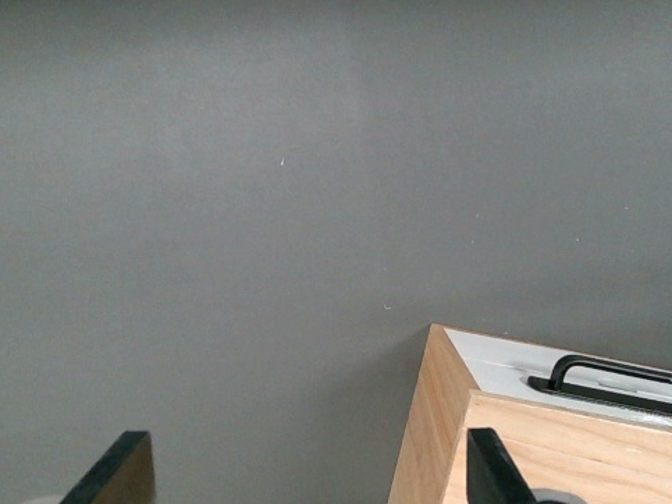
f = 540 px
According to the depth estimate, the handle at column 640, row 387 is 491 millimetres from the camera.
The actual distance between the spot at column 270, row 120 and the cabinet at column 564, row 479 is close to 456 millimetres.
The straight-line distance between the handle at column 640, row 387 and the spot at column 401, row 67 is 405 millimetres.
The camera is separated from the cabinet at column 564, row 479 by 430 millimetres.
